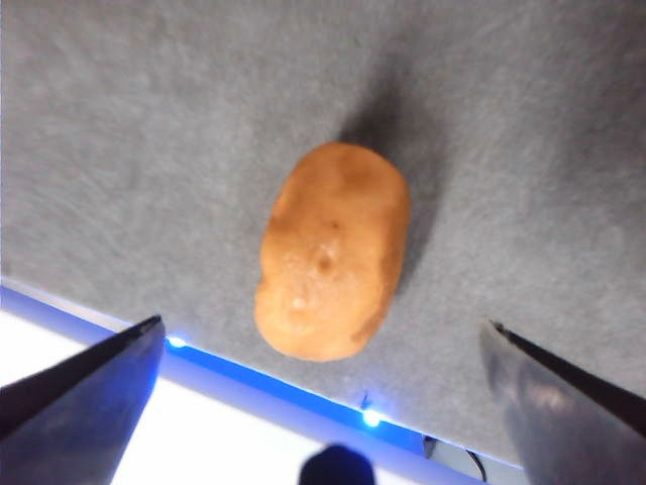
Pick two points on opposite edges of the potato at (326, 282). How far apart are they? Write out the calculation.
Physical size ≈ 8.4 cm
Endpoints: (313, 361), (349, 144)
Apparent size = sqrt((349 - 313)^2 + (361 - 144)^2) = 220 px
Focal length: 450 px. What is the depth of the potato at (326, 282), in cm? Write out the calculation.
Distance = focal length * physical size / apparent size = 450 * 8.4 / 220 = 17.2 cm
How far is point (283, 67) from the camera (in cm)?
21.1
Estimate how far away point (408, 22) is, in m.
0.195
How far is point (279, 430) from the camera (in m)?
0.259
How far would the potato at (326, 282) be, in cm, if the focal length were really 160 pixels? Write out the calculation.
Distance = focal length * physical size / apparent size = 160 * 8.4 / 220 = 6.1 cm
